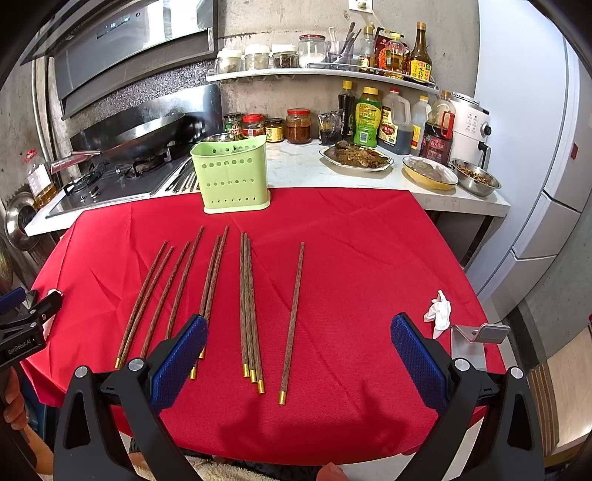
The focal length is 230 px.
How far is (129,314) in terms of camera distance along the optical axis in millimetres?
269

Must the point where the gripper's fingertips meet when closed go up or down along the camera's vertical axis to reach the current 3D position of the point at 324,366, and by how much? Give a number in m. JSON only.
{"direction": "down", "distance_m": 0.094}

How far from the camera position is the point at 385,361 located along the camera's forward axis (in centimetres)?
23.8

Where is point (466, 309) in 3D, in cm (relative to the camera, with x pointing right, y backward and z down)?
(26.2, -27.8, 8.9)

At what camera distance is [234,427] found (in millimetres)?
181

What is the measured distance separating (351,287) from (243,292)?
0.500 ft

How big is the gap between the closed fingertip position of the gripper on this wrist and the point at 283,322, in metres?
0.160

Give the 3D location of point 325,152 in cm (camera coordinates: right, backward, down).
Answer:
(8.0, -63.7, -30.3)

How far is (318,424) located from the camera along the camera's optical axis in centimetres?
18.8

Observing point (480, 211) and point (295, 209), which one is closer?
point (295, 209)

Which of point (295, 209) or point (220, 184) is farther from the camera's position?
point (295, 209)

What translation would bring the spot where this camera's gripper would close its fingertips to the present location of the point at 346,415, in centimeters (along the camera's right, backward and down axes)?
(5.0, -6.5, 13.7)

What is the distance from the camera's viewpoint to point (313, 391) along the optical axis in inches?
8.49

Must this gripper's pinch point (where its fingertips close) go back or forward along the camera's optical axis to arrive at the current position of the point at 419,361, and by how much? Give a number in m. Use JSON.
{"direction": "back", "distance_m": 0.053}

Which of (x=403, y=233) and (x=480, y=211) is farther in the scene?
(x=480, y=211)

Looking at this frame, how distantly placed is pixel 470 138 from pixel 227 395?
986mm

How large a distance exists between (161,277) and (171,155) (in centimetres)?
62.7

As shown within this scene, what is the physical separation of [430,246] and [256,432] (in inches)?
15.91

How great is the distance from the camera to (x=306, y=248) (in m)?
0.374

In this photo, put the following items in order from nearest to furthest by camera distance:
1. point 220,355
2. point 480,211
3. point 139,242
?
point 220,355
point 139,242
point 480,211

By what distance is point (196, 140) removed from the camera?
2.633 feet

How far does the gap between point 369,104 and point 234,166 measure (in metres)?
0.608

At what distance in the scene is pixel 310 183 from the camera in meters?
0.541

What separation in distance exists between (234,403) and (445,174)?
0.737 m

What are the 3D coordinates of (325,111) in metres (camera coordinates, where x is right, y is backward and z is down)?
(0.101, -0.756, -0.544)

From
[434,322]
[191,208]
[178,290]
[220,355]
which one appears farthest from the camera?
[191,208]

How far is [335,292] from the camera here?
312 millimetres
